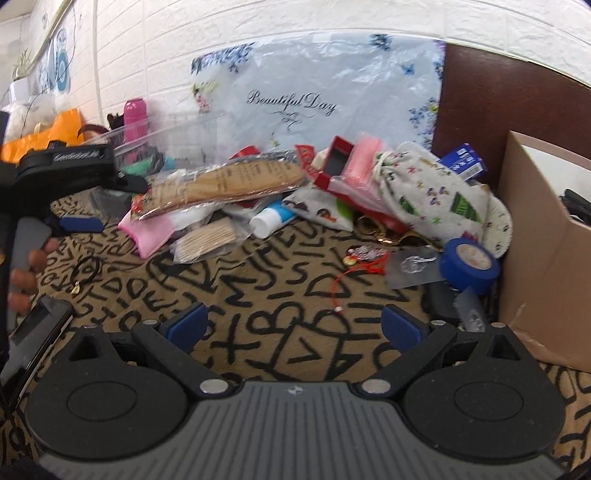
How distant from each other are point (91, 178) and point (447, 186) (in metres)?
0.32

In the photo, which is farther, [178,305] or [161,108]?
[161,108]

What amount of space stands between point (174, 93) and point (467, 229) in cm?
66.4

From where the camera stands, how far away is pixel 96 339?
0.07m

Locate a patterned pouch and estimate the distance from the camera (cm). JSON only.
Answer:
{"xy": [436, 192], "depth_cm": 24.1}

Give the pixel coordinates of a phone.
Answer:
(33, 332)

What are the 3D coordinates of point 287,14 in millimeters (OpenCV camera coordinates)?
(-16, -398, 362)

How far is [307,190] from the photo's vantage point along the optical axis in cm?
32.6

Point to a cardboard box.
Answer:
(543,259)

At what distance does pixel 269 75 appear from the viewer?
1.356 ft

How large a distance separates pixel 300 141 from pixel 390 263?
0.975ft

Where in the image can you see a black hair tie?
(87, 271)

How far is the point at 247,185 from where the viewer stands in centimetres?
31.6

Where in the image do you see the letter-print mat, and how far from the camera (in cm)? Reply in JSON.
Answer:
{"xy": [296, 288], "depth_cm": 24.1}

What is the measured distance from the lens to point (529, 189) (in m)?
0.17

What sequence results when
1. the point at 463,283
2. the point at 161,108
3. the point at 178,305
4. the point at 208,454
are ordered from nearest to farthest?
the point at 208,454 → the point at 463,283 → the point at 178,305 → the point at 161,108

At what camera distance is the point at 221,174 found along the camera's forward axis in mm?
332

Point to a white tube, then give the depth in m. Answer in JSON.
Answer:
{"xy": [272, 220], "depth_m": 0.309}

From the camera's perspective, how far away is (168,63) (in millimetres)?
517

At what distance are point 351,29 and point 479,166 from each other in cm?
29.1

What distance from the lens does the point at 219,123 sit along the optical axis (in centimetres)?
52.0

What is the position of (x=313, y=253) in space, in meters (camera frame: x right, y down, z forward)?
(0.018, 0.013, 0.285)

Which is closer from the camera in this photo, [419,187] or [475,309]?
[475,309]
